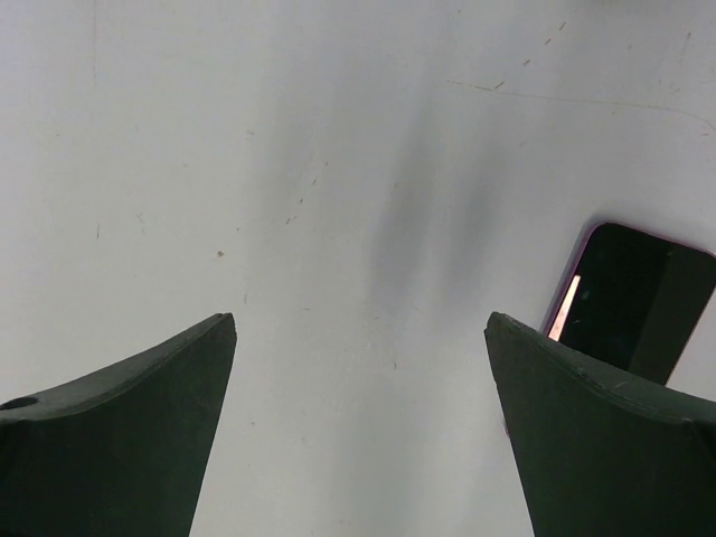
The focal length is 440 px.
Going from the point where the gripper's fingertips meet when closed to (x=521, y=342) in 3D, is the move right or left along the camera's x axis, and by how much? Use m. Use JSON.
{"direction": "right", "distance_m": 0.044}

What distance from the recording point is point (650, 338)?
0.250 metres

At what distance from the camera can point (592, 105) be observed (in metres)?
0.251

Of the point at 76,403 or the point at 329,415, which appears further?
the point at 329,415

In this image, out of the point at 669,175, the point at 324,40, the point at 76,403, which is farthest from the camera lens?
the point at 324,40

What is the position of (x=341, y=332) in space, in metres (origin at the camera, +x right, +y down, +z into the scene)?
(-0.015, 0.041, 0.297)

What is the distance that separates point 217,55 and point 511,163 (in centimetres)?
21.0

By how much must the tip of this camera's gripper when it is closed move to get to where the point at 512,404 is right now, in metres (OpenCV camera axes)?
(0.044, 0.021, -0.025)

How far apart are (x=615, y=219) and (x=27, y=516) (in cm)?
28.2

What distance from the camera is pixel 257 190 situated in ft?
0.986

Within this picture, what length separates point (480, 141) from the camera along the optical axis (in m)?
0.267

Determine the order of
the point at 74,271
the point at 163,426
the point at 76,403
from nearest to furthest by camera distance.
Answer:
1. the point at 76,403
2. the point at 163,426
3. the point at 74,271

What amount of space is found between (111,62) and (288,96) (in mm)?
142

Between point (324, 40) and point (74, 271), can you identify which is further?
point (74, 271)

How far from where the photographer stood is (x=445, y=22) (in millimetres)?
264

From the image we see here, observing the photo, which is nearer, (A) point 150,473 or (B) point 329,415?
(A) point 150,473

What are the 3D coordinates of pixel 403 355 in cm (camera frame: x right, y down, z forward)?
(2.6, 5.5, 29.0)

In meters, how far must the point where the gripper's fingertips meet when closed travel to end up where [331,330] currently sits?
0.152

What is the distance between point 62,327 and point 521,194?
1.183ft

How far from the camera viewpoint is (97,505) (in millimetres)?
75

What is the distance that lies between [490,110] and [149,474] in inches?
9.99

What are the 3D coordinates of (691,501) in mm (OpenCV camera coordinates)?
(46, 32, 60)

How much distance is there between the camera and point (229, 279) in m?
0.311

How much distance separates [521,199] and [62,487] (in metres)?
0.256

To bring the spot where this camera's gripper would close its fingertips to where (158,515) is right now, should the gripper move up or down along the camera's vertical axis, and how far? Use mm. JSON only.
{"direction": "down", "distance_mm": 36}

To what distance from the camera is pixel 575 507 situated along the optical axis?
88mm

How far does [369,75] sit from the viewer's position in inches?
10.91
